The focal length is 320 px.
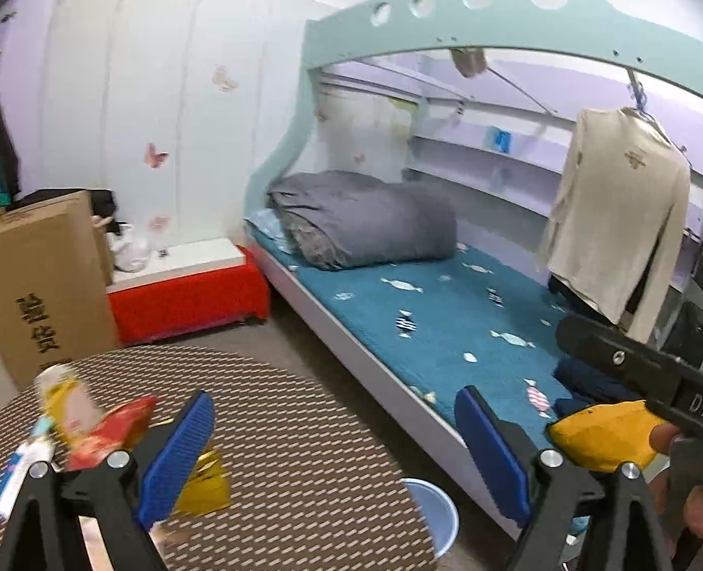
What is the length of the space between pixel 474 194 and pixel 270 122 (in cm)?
125.6

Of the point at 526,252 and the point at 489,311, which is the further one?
the point at 526,252

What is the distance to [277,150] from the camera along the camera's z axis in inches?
63.07

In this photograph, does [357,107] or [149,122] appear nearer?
[149,122]

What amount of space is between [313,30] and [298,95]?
400 mm

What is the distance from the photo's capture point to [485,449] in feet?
0.270

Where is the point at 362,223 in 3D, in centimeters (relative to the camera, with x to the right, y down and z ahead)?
(5.0, -26.6, 135.6)

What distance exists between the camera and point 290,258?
4.593 feet

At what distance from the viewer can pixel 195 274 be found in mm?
1332

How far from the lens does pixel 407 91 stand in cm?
181.3

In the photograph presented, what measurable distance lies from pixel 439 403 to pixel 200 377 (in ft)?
1.944

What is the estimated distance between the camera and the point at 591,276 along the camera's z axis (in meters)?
0.735

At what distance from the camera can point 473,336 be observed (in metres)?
1.035

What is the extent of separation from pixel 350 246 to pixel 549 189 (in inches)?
43.10

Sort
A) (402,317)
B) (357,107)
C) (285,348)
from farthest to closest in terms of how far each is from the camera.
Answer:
1. (357,107)
2. (285,348)
3. (402,317)

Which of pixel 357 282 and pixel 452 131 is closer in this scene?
pixel 357 282

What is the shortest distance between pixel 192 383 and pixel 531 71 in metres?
1.986

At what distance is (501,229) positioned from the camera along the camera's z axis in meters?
1.718

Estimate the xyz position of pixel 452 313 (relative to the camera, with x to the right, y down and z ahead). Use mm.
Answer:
(385, 101, 1167)

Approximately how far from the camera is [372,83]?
1679mm

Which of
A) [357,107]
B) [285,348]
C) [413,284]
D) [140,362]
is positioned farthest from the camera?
[357,107]

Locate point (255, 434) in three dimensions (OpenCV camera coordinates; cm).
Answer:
(-10.4, 16.2, 31.1)

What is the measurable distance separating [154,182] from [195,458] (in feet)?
5.340
